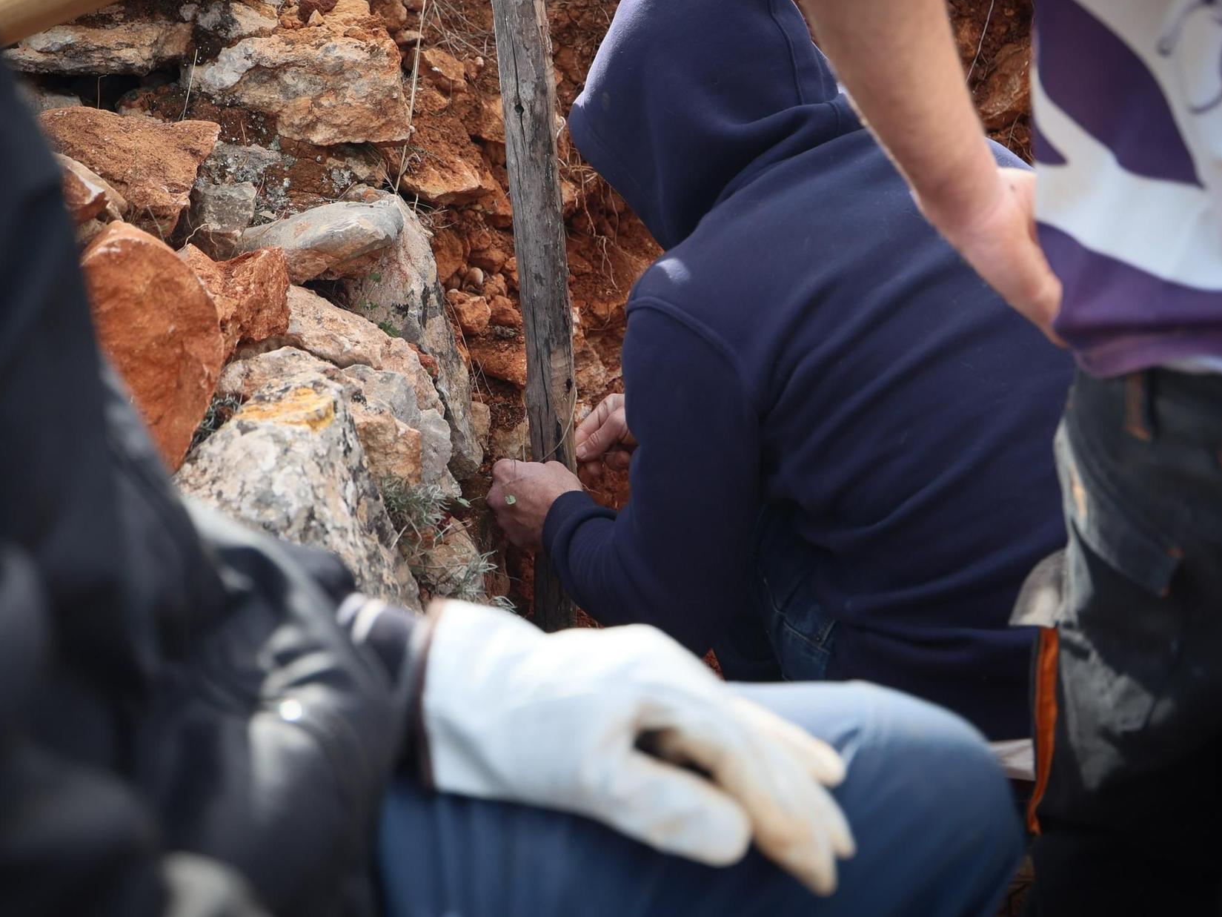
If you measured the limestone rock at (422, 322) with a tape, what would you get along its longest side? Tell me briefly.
Looks like 38 cm.
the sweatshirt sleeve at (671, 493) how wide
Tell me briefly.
The sweatshirt sleeve at (671, 493): about 19 cm.
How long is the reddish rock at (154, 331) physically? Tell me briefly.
24 cm, roughly.
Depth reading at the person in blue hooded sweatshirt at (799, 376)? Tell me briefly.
Somewhere near 139 cm.
